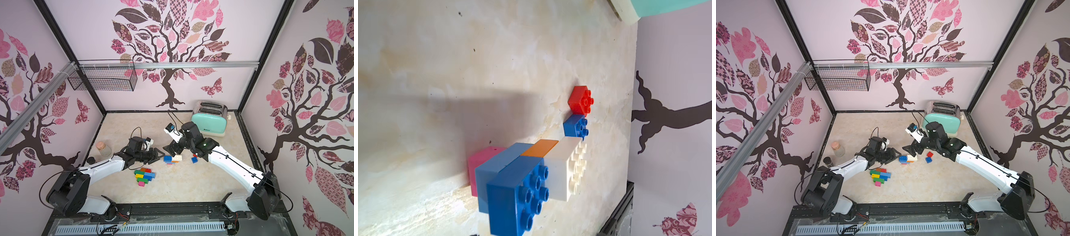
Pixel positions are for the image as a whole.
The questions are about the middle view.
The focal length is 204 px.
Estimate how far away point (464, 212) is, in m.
0.171
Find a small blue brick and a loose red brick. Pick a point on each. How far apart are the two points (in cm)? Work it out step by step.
Small blue brick: pixel (575, 126), depth ≈ 28.0 cm
Loose red brick: pixel (580, 101), depth ≈ 28.3 cm
Offset in the image plane ≈ 3.4 cm
Depth offset = 28.3 - 28.0 = 0.3 cm
Straight-line distance = √(offset in the image plane² + depth offset²) = √(3.4² + 0.3²) = 3.4 cm
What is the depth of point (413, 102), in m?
0.130
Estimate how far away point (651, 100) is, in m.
0.637
